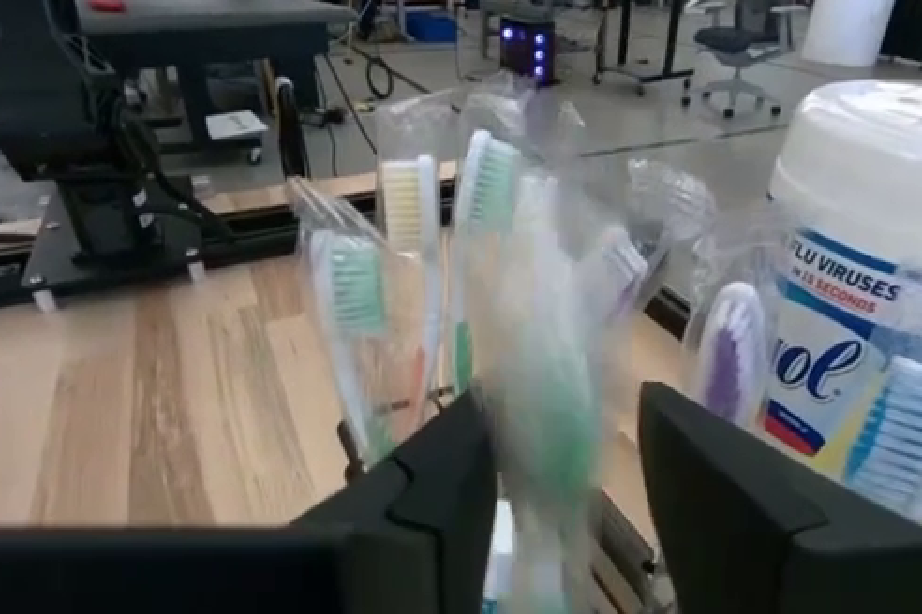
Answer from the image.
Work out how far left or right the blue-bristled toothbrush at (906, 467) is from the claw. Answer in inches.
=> 2.6 inches to the right
